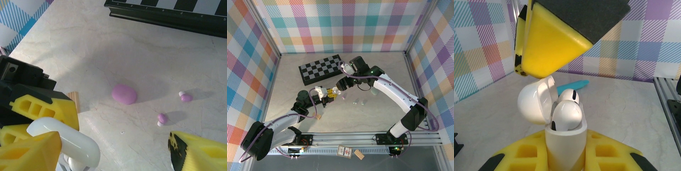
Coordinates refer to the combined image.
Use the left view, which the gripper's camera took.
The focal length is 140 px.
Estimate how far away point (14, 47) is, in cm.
60.1
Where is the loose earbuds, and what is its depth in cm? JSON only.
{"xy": [162, 119], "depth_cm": 29.1}
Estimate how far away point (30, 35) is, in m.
0.523
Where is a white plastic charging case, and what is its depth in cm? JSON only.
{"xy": [67, 139], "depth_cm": 9.8}
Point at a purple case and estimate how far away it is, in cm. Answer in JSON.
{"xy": [124, 94], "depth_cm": 32.8}
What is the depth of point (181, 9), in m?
0.297
